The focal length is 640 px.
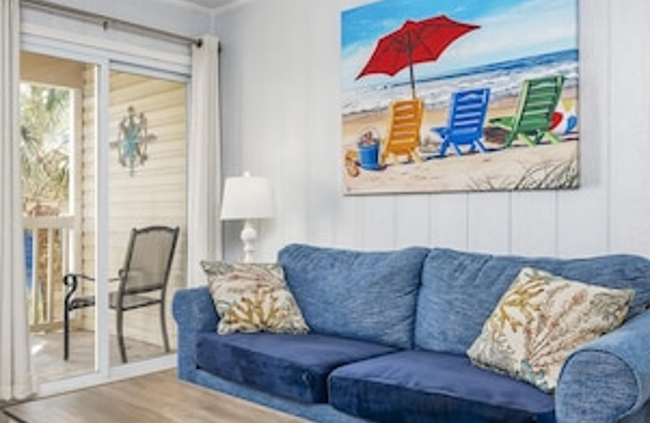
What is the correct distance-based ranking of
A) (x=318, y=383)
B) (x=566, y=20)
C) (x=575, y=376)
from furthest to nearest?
(x=566, y=20) → (x=318, y=383) → (x=575, y=376)

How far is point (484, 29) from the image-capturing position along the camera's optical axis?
10.2ft

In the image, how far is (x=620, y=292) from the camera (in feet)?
7.53

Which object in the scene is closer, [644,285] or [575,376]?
[575,376]

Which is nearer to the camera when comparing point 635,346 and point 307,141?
point 635,346

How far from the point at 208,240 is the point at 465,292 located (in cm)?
189

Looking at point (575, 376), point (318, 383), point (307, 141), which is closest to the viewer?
point (575, 376)

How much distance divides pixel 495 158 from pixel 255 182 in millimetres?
1267

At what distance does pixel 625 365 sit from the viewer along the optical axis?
1832 mm

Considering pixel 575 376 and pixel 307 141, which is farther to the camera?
pixel 307 141

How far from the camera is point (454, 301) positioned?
9.04ft

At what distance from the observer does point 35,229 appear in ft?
11.4

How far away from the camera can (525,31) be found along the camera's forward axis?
9.87ft

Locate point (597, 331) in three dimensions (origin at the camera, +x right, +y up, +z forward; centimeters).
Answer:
(85, -39, 220)

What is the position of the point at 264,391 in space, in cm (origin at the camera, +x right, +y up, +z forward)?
(-26, -76, 262)

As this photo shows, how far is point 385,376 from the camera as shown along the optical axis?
7.42 ft

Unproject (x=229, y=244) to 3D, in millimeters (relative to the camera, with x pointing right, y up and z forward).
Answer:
(-643, -226, 4202)

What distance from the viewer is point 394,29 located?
342 cm

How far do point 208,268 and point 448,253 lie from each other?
3.81ft

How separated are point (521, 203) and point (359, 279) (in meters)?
0.77

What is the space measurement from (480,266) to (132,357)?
2255 millimetres

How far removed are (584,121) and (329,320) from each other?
1367 millimetres

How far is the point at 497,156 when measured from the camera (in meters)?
3.05
